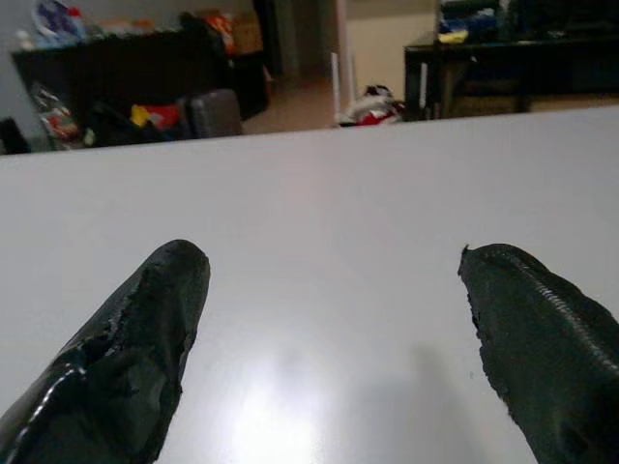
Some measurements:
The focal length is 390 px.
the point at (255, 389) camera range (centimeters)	21.8
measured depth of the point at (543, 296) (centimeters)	7.2
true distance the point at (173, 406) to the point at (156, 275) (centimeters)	2.5
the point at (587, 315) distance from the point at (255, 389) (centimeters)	18.6
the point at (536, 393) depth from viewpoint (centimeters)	7.4
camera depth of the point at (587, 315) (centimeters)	6.5
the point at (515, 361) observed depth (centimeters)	8.0
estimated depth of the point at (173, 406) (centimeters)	7.5
